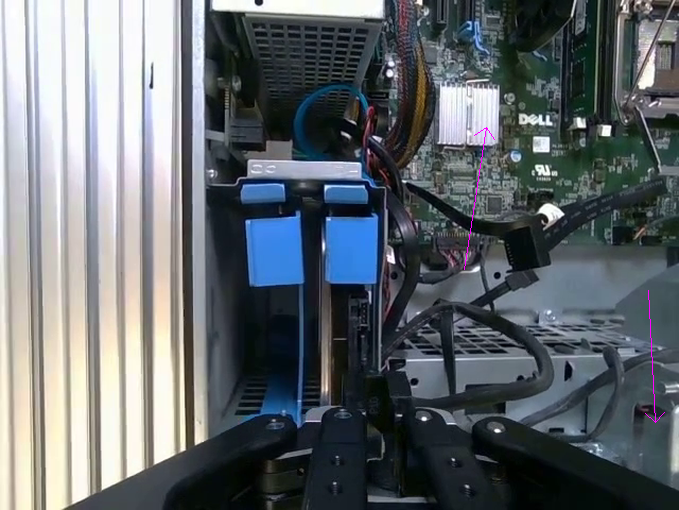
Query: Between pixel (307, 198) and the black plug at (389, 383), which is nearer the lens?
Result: Looks like the black plug at (389, 383).
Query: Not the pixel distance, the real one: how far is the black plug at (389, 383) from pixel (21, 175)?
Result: Approximately 30.6 cm.
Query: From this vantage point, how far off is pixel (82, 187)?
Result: Looks like 30.1 cm.
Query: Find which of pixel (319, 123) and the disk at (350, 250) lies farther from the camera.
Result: Pixel (319, 123) is further.
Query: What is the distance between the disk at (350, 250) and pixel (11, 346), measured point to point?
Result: It comes to 28.8 cm.
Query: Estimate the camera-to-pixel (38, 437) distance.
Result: 30.7 cm, roughly.
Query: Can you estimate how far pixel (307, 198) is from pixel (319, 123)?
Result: They're about 8.8 cm apart.
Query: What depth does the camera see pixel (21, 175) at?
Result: Pixel (21, 175) sits about 29.7 cm away.
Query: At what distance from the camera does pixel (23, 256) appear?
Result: Roughly 30.0 cm.
